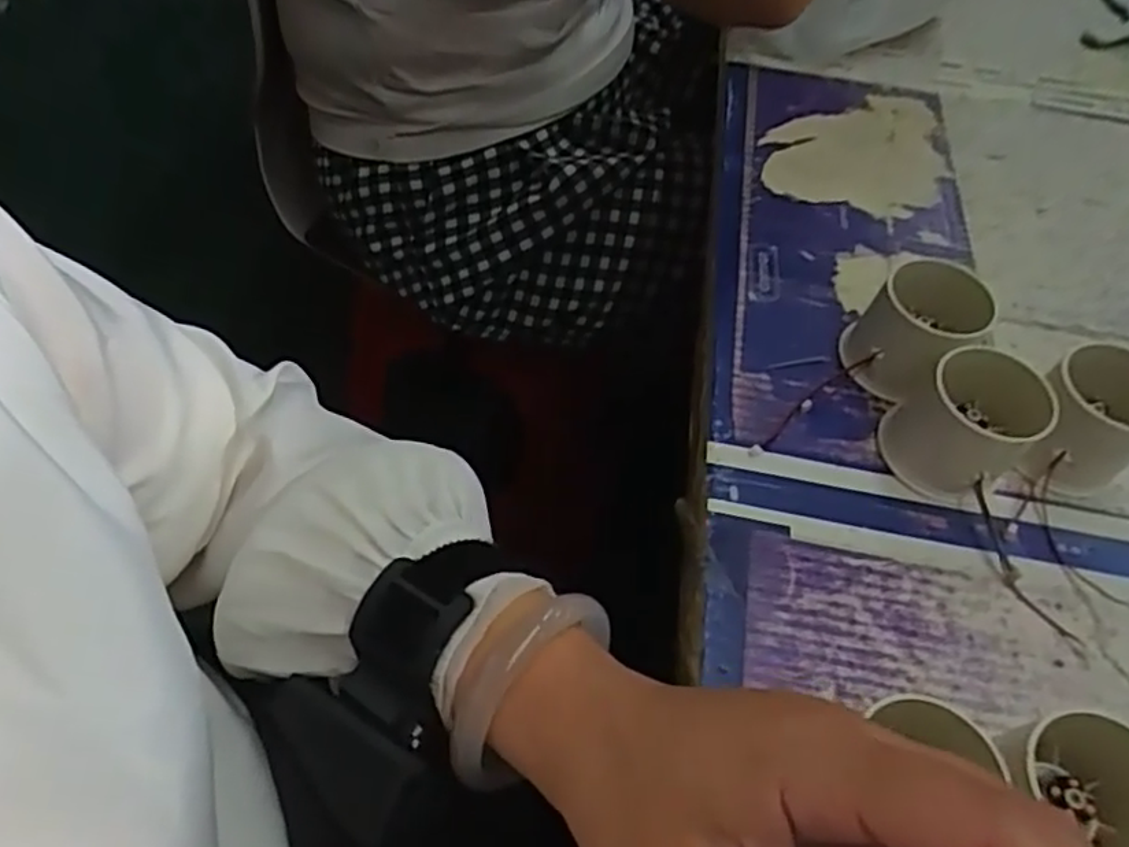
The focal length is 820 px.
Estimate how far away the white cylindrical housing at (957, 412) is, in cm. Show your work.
Edges: (1026, 363), (905, 484)
Actual size ≈ 7.7 cm
Size in the image = √((1026 − 905)² + (484 − 363)²) = 171 px
Depth = focal length × actual size / size in the image = 820 × 7.7 / 171 = 36.9 cm
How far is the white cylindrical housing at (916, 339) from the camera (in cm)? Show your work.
Edges: (847, 373), (978, 278)
Actual size ≈ 7.9 cm
Size in the image = √((978 − 847)² + (373 − 278)²) = 162 px
Depth = focal length × actual size / size in the image = 820 × 7.9 / 162 = 40.0 cm
